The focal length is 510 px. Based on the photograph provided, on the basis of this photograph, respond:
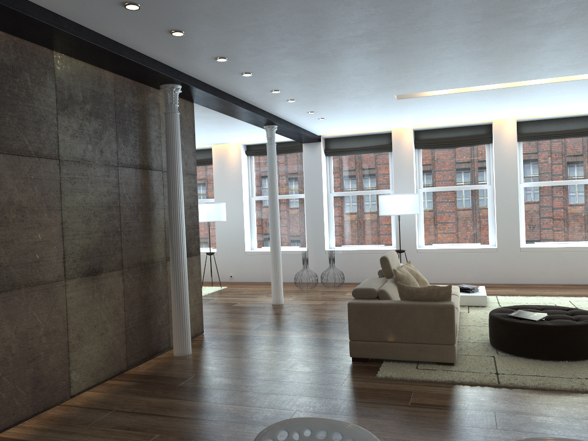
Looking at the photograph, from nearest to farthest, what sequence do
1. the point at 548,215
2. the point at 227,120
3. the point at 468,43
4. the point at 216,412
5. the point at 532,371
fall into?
the point at 216,412
the point at 532,371
the point at 468,43
the point at 227,120
the point at 548,215

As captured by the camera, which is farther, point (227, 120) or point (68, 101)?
point (227, 120)

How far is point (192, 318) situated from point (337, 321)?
194 centimetres

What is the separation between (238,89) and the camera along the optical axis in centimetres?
614

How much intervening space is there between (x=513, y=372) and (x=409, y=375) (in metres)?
0.91

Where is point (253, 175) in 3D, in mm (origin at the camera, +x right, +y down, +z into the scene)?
(-898, -1000, 11295)

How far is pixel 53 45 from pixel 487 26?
11.7 feet

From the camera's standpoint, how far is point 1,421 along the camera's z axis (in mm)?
3638

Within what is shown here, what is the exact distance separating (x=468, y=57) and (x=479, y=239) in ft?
17.5

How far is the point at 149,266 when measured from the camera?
5.38m

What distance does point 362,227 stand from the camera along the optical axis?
1052cm

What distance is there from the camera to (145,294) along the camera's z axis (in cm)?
530

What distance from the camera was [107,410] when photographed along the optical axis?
3973 millimetres

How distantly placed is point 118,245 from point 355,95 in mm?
3609

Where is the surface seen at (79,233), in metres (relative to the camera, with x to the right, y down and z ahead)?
(-1.87, 0.11, 4.43)

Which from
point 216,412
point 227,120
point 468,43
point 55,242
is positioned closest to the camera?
point 216,412

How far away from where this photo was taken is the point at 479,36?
15.0 feet

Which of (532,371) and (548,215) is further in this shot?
(548,215)

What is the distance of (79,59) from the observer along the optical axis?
14.5 ft

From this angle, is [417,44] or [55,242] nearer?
[55,242]

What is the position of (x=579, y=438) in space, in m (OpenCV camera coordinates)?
(1.79, 1.37, 3.20)

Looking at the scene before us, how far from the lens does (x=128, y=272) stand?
5.06 m

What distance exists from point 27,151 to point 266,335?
11.3ft
